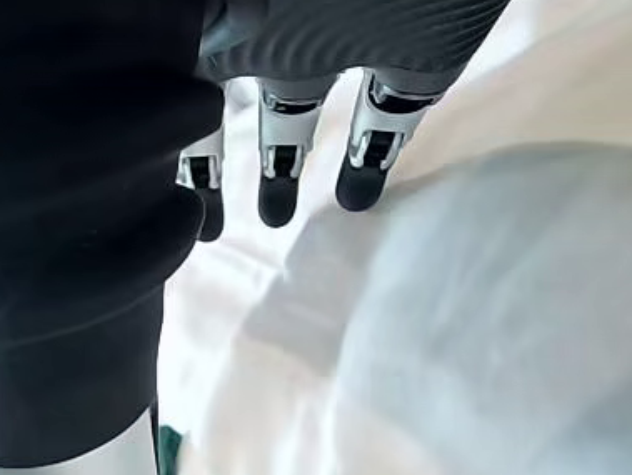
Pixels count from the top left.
* **the surface at (597, 377) observed depth:** 13.2 centimeters
* **closest to lens, the surface at (195, 24) or the surface at (482, 405):** the surface at (195, 24)
* **estimated depth of the surface at (309, 85):** 14.0 centimeters
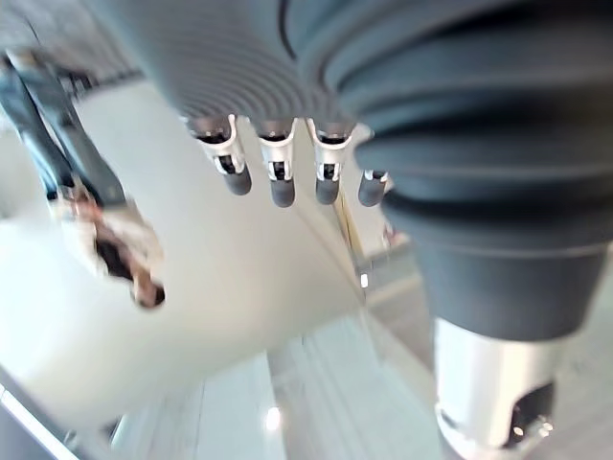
* **the surface at (576, 271) observed depth:** 6.4 centimeters
* **estimated depth of the surface at (262, 53):** 6.9 centimeters
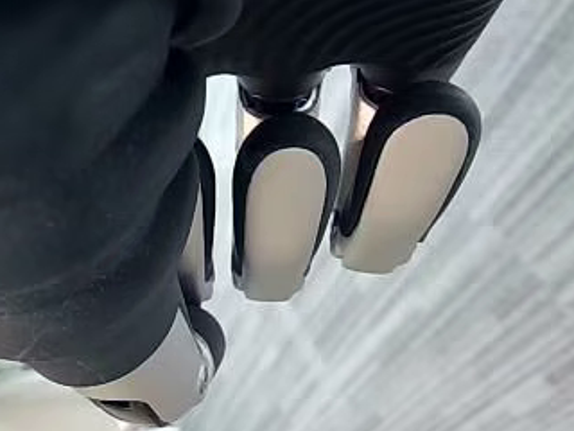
* **the surface at (366, 379) observed depth:** 111.7 centimeters
* **estimated depth of the surface at (429, 277):** 98.0 centimeters
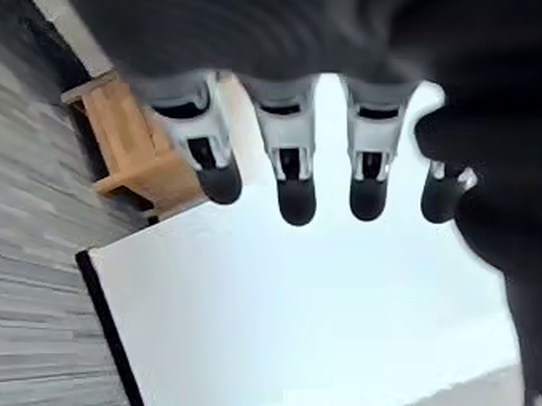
* **the surface at (215, 131) observed depth:** 15.4 centimeters
* **estimated depth of the surface at (154, 35):** 9.1 centimeters
